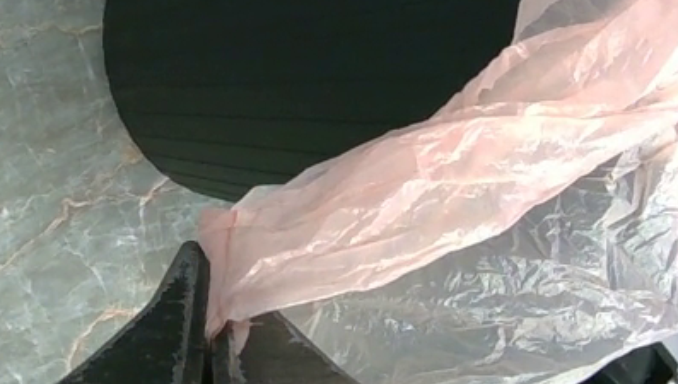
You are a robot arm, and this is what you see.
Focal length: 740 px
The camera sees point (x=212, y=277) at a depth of 115mm.
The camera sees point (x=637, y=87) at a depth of 145mm.
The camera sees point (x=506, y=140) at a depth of 135mm.
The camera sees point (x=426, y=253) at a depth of 127mm.
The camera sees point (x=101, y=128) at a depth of 379mm.
